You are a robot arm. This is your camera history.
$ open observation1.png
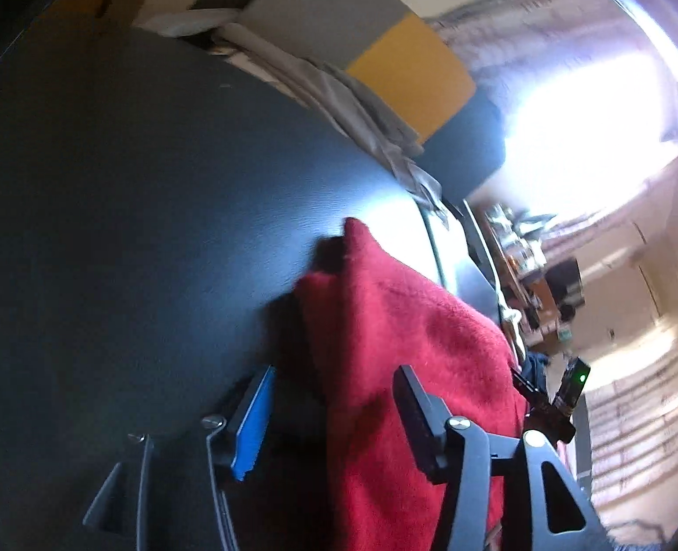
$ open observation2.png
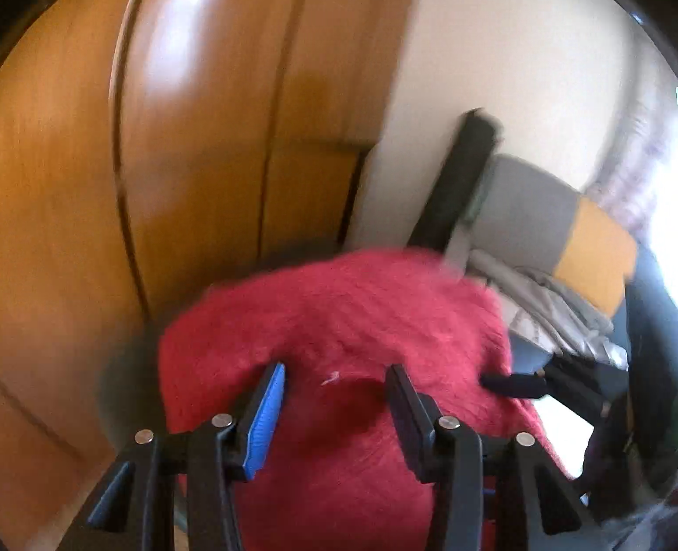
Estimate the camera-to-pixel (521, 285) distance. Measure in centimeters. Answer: 71.8 cm
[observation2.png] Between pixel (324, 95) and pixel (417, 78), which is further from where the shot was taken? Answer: Pixel (417, 78)
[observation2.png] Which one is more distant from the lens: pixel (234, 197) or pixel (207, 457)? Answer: Pixel (234, 197)
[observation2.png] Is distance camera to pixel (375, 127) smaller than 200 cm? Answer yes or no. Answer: Yes
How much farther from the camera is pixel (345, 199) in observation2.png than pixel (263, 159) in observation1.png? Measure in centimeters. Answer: 77.1 cm
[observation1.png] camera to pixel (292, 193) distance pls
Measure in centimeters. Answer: 20.5 cm
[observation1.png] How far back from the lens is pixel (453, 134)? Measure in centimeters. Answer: 84.3 cm
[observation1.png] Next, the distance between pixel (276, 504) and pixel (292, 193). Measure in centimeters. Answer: 20.5 cm
